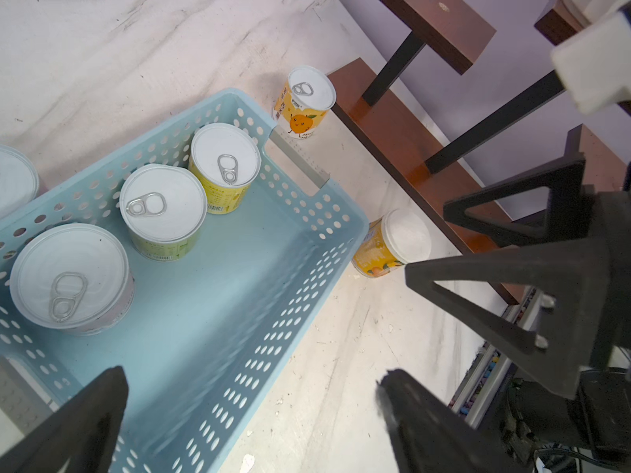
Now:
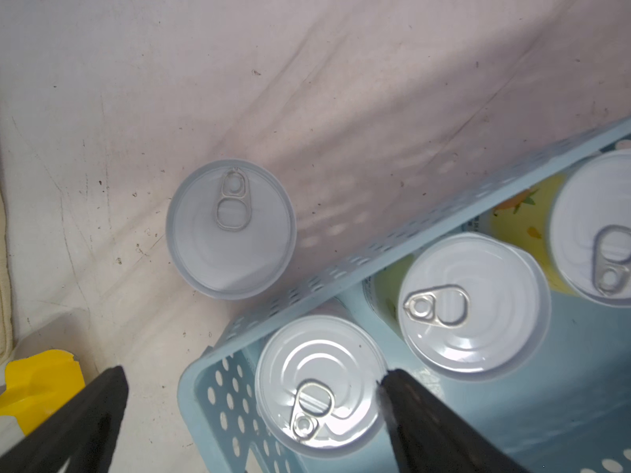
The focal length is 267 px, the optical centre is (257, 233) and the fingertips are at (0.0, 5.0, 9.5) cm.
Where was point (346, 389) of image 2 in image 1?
[96, 271]
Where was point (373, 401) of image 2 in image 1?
[118, 273]
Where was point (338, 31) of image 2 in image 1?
[80, 98]
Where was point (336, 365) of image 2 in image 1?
[84, 255]
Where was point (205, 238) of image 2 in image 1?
out of view
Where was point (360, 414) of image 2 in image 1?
[112, 285]
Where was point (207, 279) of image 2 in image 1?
out of view
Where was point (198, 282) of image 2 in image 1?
out of view
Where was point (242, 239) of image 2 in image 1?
out of view
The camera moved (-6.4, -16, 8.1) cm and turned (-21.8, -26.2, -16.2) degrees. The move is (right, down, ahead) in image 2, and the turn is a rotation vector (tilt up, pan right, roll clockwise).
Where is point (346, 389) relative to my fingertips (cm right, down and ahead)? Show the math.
Match in image 1: (96, 271)
Lens distortion: small
With the camera's turn undone = (96, 271) rotated by (21.8, 26.2, 16.2) degrees = (241, 143)
Parallax in y = 143 - 389 = -246 px
Pixels from centre = 143 - 233 = -90 px
Depth = (focal length * move down - pixels from centre * move ahead) / parallax = (267 * (-16) - (-90) * 8.1) / (-246) = (-4272 - (-729)) / (-246) = -3543 / (-246) = 14.4 cm
Right of the camera ~ 4.8 cm
Down from the camera ~ 7.9 cm
Offset = (right, down, depth) - fingertips = (4.8, 7.9, 14.4) - (0.0, 5.0, 9.5) = (4.8, 2.9, 4.9) cm
Between the fingers? no
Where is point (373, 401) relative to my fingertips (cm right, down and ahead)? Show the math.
Match in image 1: (118, 273)
Lens distortion: small
With the camera's turn undone = (118, 273) rotated by (21.8, 26.2, 16.2) degrees = (257, 150)
Parallax in y = 150 - 401 = -251 px
Pixels from centre = 150 - 233 = -83 px
Depth = (focal length * move down - pixels from centre * move ahead) / parallax = (267 * (-16) - (-83) * 8.1) / (-251) = (-4272 - (-672.3)) / (-251) = -3599.7 / (-251) = 14.3 cm
Right of the camera ~ 6.2 cm
Down from the camera ~ 8.5 cm
Offset = (right, down, depth) - fingertips = (6.2, 8.5, 14.3) - (0.0, 5.0, 9.5) = (6.2, 3.5, 4.8) cm
Between the fingers? no
